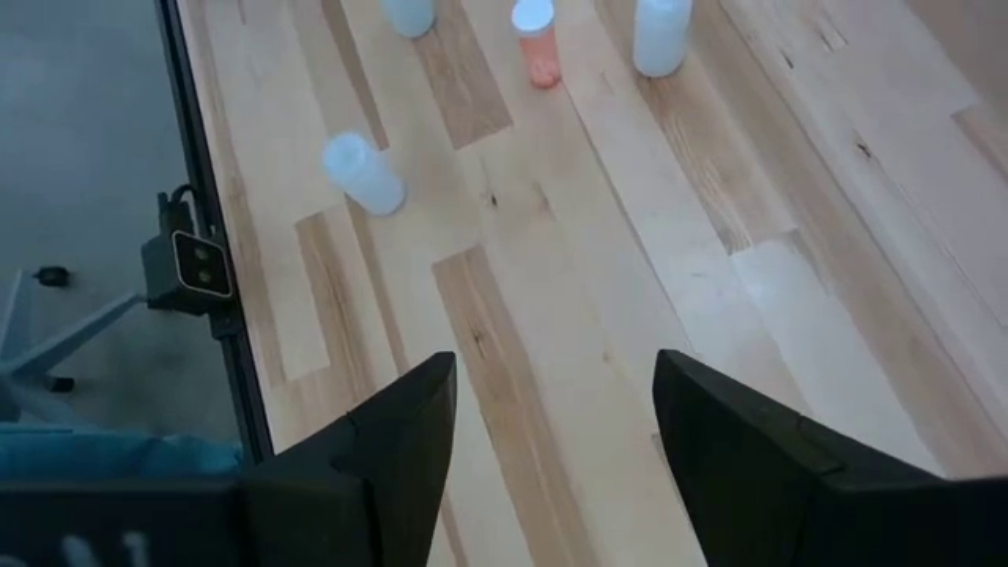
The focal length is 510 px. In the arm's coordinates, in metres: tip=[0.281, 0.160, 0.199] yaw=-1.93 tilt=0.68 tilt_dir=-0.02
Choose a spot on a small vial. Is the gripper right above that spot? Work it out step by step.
Small vial: at (358, 170)
Spot straight below the gripper: (616, 411)
Gap right in the image ≈ -0.143 m
Gap up in the image ≈ 0.140 m
Image right, in the arm's axes = (cos(yaw), sin(yaw)) = (cos(-1.93), sin(-1.93)) = (-0.352, -0.936)
Image up, in the arm's axes = (-sin(yaw), cos(yaw)) = (0.936, -0.352)
Move = gap right × image right + gap up × image up = -0.143 × (-0.352, -0.936) + 0.140 × (0.936, -0.352) = (0.181, 0.085) m
Target = tip + move = (0.281, 0.160) + (0.181, 0.085) = (0.462, 0.245) m
Length of the move = √(0.181² + 0.085²) = 0.200 m
Lined up (within 0.02 m)? 0.200 ≥ 0.02, so no
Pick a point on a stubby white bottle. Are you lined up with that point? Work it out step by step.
Stubby white bottle: at (655, 38)
Spot straight below the gripper: (616, 411)
Gap right in the image ≈ 0.038 m
Gap up in the image ≈ 0.224 m
Image right, in the arm's axes = (cos(yaw), sin(yaw)) = (cos(-1.93), sin(-1.93)) = (-0.352, -0.936)
Image up, in the arm's axes = (-sin(yaw), cos(yaw)) = (0.936, -0.352)
Move = gap right × image right + gap up × image up = 0.038 × (-0.352, -0.936) + 0.224 × (0.936, -0.352) = (0.196, -0.114) m
Target = tip + move = (0.281, 0.160) + (0.196, -0.114) = (0.477, 0.046) m
Length of the move = √(0.196² + (-0.114)²) = 0.227 m
Lined up (within 0.02 m)? 0.227 ≥ 0.02, so no
